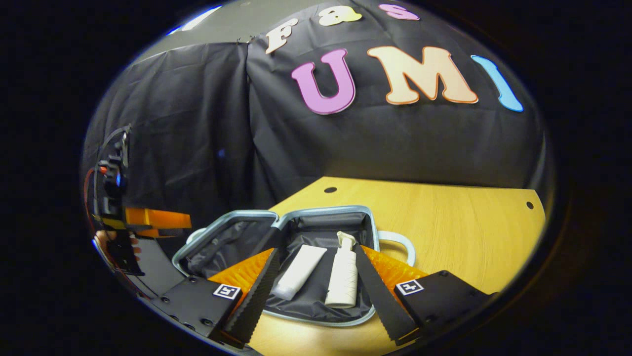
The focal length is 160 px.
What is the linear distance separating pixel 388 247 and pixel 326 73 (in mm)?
719

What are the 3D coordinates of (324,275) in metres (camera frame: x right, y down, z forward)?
(0.014, 0.186, 0.238)

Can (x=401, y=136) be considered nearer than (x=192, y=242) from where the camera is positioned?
No

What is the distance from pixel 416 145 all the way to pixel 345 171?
0.34 metres

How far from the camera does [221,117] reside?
0.69 meters

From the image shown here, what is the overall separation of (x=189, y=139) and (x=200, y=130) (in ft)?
0.24

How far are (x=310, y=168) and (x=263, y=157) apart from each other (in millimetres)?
308

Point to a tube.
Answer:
[298,272]

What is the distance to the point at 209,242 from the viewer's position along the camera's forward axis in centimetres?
30.7

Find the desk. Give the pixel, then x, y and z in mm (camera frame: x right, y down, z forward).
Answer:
(444,223), at (334, 121, 303)

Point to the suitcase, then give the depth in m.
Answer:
(308, 235), 0.379 m

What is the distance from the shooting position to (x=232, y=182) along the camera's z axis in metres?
0.78

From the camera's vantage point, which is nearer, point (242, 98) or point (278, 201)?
point (242, 98)

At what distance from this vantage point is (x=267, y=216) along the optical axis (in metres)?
0.40

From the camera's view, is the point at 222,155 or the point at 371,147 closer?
the point at 371,147

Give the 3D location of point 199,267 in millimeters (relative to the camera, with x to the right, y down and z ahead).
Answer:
(-256, 211, 227)

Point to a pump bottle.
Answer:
[343, 272]

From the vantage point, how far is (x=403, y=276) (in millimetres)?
77

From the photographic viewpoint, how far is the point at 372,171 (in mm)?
627

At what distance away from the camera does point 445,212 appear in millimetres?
335

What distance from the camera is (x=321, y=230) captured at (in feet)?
1.27
